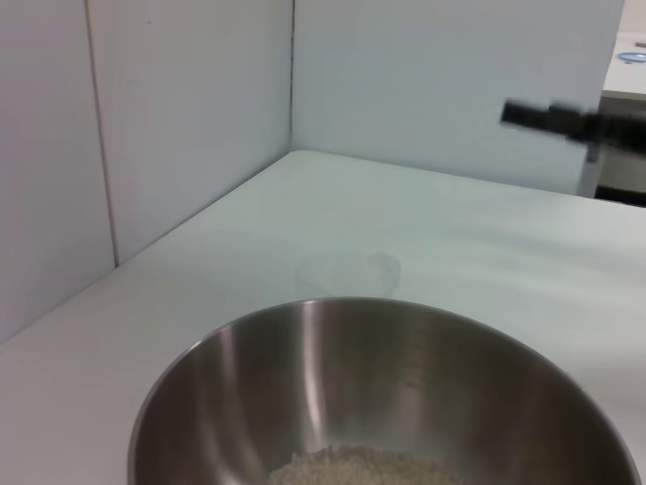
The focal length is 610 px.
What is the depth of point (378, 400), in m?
0.386
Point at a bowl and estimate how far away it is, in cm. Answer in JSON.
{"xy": [301, 378], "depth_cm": 37.9}
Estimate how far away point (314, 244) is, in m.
0.632
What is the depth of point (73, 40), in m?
0.463
